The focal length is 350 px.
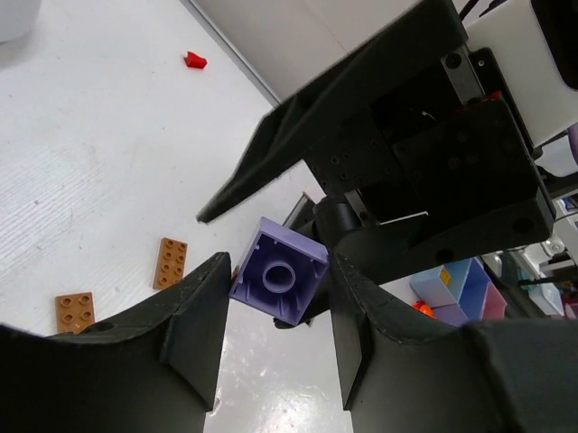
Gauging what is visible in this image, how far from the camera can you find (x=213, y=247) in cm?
48.6

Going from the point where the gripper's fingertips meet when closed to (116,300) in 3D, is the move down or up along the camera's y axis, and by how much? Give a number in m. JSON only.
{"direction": "down", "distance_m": 0.070}

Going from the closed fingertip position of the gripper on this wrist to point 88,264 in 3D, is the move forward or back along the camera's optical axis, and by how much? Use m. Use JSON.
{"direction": "forward", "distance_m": 0.226}

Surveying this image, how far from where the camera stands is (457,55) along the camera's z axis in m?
0.142

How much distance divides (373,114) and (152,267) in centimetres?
34.2

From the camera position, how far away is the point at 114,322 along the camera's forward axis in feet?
0.256

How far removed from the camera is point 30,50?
421 millimetres

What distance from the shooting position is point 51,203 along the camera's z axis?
0.374m

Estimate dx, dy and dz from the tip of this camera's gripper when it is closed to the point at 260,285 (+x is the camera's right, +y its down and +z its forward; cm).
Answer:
(-0.8, 1.2, 0.4)

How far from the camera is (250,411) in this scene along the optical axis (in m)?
0.429

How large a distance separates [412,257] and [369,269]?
0.065 feet

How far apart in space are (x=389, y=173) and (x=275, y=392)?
38.3cm

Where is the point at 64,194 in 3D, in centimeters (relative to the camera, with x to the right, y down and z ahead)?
(-25.1, -3.0, 38.7)

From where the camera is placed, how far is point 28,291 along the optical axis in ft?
1.095

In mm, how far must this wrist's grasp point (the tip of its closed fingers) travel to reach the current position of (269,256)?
4

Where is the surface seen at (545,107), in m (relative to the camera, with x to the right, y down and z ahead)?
(0.106, -0.047, 0.145)

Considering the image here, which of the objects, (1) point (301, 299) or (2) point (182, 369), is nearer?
(2) point (182, 369)

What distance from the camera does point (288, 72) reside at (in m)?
0.723

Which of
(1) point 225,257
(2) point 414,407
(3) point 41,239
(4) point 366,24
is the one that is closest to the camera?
(2) point 414,407

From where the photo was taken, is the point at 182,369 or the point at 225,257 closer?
the point at 182,369

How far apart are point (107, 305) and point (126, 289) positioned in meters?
0.026

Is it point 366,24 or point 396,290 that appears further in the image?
point 396,290

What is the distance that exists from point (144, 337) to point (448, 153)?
14.4 cm

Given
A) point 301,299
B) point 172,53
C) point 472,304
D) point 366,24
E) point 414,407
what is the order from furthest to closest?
point 472,304 > point 366,24 > point 172,53 > point 301,299 > point 414,407

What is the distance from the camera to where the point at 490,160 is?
15.0 centimetres

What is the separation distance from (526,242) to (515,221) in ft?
0.034

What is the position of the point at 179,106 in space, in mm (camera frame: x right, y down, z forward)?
(-172, -176, 539)
